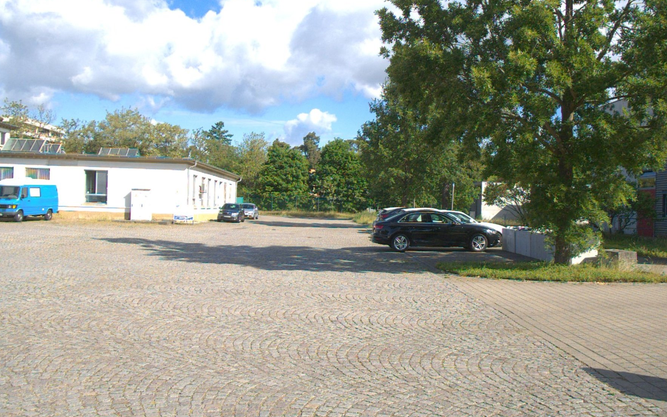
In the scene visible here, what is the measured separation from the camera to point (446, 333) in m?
7.44

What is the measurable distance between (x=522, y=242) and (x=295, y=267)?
29.6 feet

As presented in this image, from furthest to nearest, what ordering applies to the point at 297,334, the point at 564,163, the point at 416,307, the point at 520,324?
the point at 564,163 > the point at 416,307 > the point at 520,324 > the point at 297,334

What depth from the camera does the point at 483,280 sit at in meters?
13.0

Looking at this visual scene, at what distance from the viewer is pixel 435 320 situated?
329 inches

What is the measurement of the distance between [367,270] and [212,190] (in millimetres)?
37860

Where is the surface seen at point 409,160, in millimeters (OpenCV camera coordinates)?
(5204, -3149, 41524)

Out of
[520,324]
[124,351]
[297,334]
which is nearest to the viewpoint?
[124,351]

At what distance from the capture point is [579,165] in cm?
1394

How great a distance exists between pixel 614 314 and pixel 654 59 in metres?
5.46

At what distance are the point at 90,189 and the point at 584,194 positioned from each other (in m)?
37.2

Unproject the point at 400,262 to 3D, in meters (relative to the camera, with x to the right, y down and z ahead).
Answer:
(1.91, 1.47, 17.23)

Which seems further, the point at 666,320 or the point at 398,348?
the point at 666,320

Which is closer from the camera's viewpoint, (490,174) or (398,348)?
(398,348)

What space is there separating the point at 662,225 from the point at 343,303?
92.0ft

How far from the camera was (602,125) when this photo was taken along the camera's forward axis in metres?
12.7

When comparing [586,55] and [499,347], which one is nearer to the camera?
[499,347]

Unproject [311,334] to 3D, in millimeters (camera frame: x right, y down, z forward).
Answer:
(-266, 1425, 7231)

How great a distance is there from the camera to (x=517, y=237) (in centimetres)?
2119

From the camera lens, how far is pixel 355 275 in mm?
13557

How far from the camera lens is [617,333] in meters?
7.57

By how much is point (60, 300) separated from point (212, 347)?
401 centimetres

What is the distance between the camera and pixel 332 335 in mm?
7183
